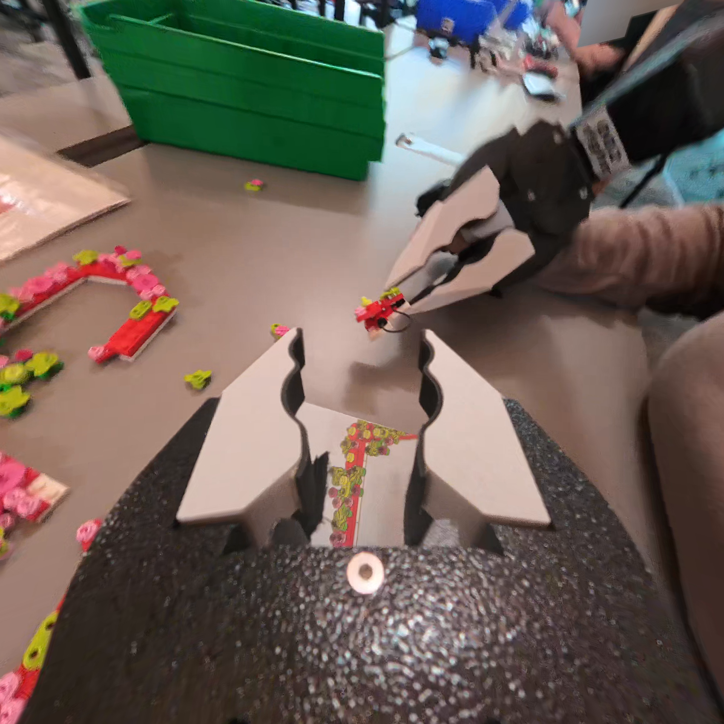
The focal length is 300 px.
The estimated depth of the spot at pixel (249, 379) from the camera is 99 mm.
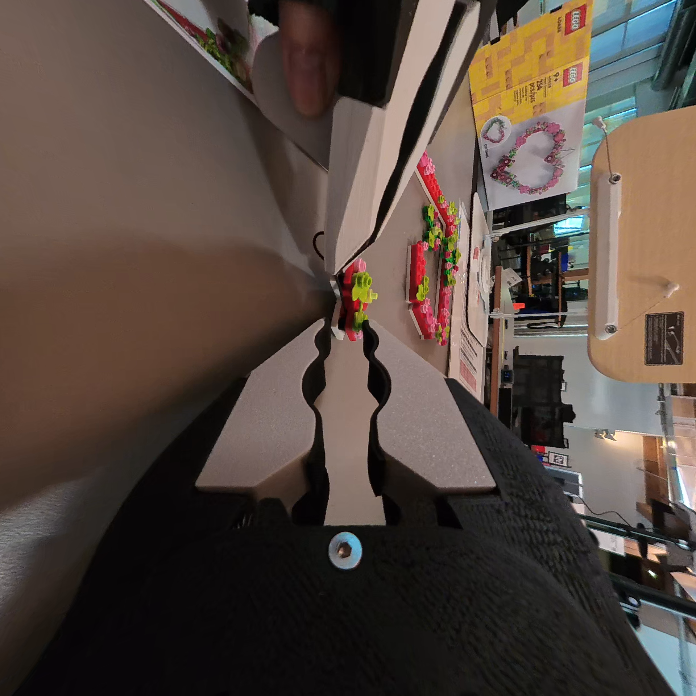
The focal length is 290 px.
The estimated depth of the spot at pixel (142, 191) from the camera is 85 mm.
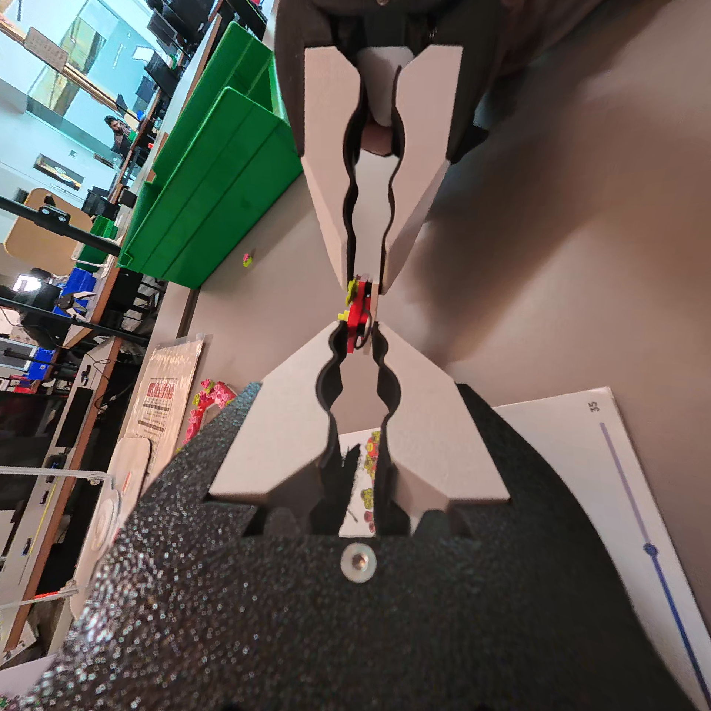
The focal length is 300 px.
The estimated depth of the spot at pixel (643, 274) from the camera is 120 mm.
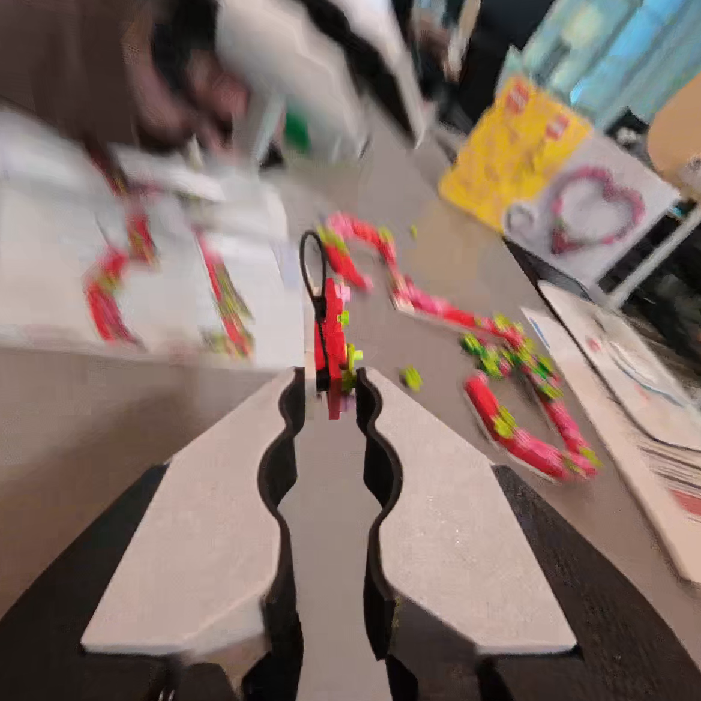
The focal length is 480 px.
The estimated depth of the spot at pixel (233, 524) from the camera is 78 mm.
